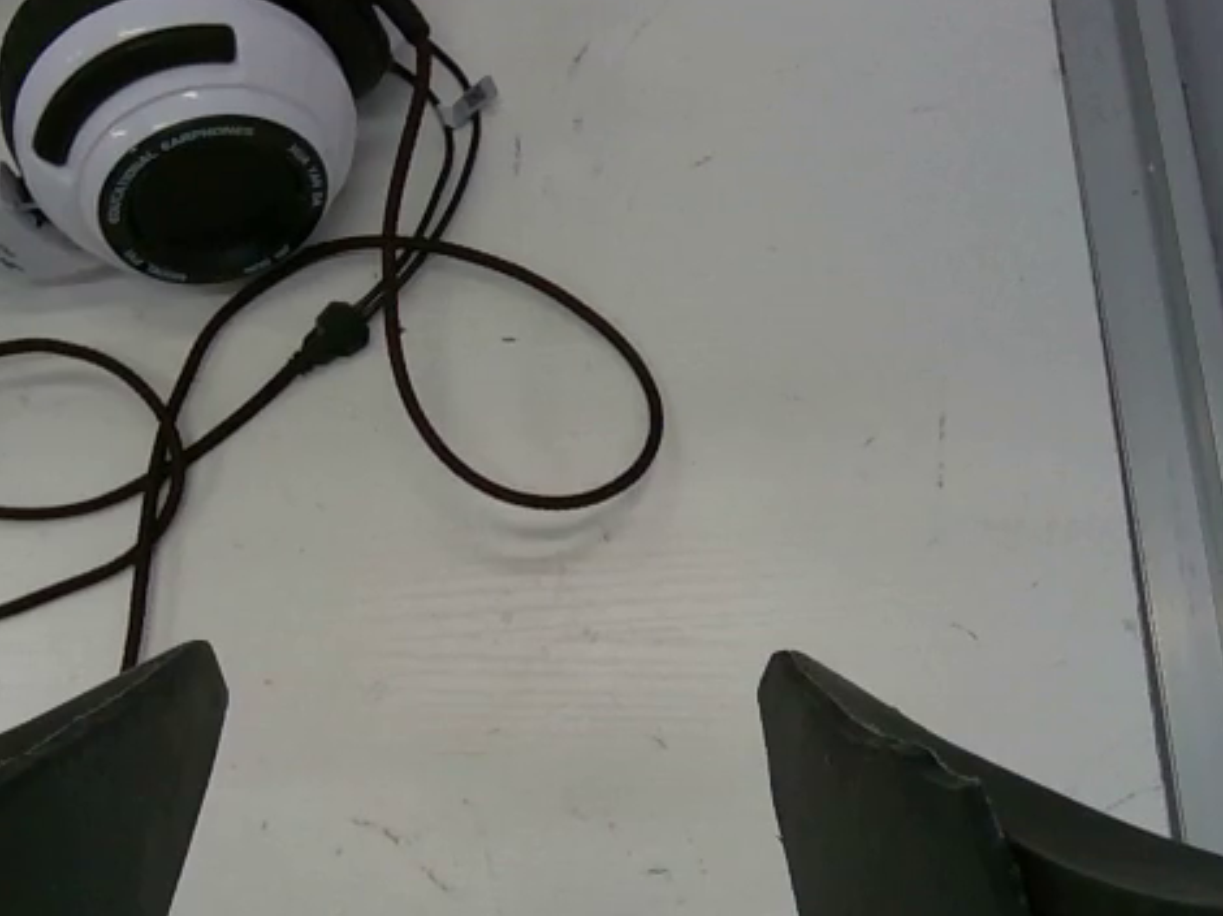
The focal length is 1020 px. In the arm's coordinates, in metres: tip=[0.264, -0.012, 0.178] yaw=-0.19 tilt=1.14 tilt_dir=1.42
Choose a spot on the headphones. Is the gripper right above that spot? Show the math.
Headphones: at (193, 131)
Going straight down, the gripper lands at: (550, 752)
Offset right in the image ≈ -0.091 m
Offset up in the image ≈ 0.157 m
Image right, in the arm's axes = (cos(yaw), sin(yaw)) = (cos(-0.19), sin(-0.19)) = (0.982, -0.189)
Image up, in the arm's axes = (-sin(yaw), cos(yaw)) = (0.189, 0.982)
Move = offset right · image right + offset up · image up = -0.091 · (0.982, -0.189) + 0.157 · (0.189, 0.982) = (-0.060, 0.171) m
Target = tip + move = (0.264, -0.012) + (-0.060, 0.171) = (0.204, 0.159) m
Distance to move = √((-0.060)² + 0.171²) = 0.181 m
Lined up (within 0.02 m)? 0.181 ≥ 0.02, so no
